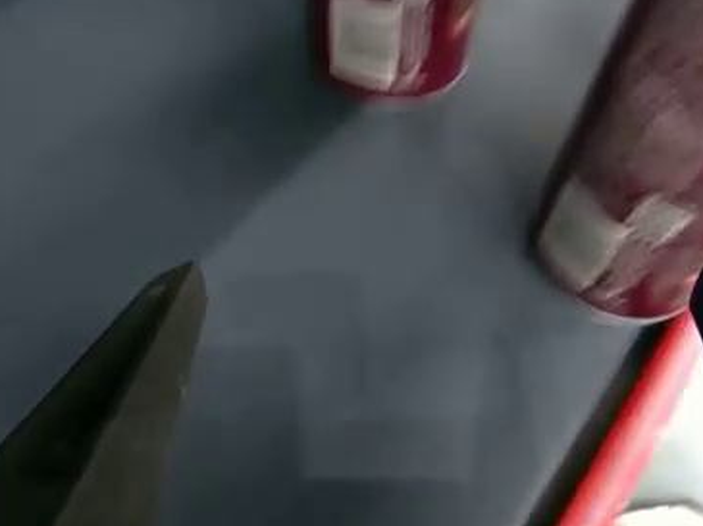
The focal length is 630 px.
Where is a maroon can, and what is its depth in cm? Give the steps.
Position in the image: (395, 2)
Edges: (320, 27), (470, 27)
Apparent size = 470 - 320 = 150 px
Physical size: about 5.6 cm
Distance from the camera = focal length * physical size / apparent size = 630 * 5.6 / 150 = 23.5 cm
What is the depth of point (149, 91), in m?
0.251
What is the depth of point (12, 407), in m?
0.192
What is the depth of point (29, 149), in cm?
23.5
